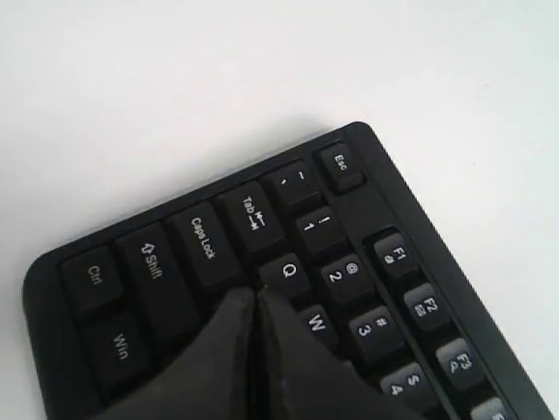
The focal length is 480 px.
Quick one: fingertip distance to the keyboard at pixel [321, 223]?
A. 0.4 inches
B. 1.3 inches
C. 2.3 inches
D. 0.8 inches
C.
